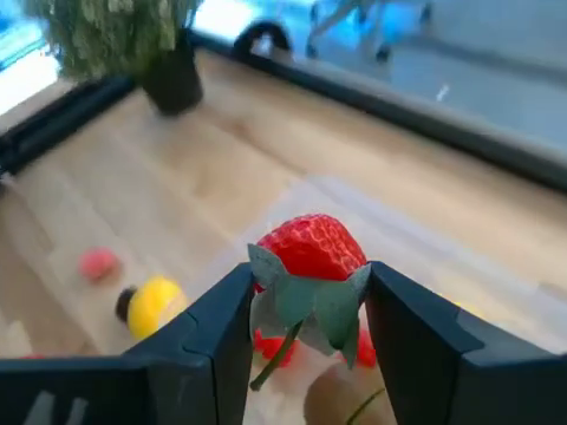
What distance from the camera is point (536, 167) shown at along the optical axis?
0.313 metres

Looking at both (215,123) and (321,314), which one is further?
(215,123)

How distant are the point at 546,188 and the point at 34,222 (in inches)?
19.34

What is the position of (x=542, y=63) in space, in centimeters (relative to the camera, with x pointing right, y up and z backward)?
(114.4, 66.0, -169.3)

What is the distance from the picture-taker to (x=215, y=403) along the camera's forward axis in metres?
0.061

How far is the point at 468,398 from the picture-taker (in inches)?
2.30

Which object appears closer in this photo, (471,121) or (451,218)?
(451,218)

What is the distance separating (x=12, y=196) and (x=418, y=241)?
454 millimetres

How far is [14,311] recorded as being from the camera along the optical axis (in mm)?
341

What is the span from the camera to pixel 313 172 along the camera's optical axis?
1.197ft

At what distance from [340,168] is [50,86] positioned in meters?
0.499

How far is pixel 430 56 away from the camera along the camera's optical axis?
190.8 cm

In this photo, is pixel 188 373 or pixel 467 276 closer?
pixel 188 373

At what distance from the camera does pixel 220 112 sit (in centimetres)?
45.8

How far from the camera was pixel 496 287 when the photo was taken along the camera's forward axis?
0.268m

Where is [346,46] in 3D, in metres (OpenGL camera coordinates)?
(0.347, 0.913, -2.110)

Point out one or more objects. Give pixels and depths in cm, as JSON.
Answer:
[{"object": "red toy strawberry", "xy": [310, 250], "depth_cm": 9.8}]

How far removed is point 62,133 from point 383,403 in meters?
0.497
